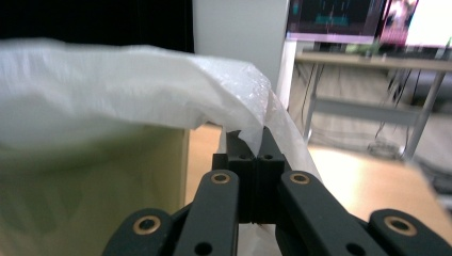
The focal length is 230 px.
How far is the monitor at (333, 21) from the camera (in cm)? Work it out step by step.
Physical size ≈ 58.0 cm
Opposite edges: (288, 21), (378, 21)
Size in pixels = 378 - 288 = 90 px
Depth = focal length * physical size / size in pixels = 230 * 58.0 / 90 = 148.2 cm
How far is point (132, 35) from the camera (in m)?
1.454
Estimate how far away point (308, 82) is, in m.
3.923
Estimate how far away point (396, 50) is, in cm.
148.8
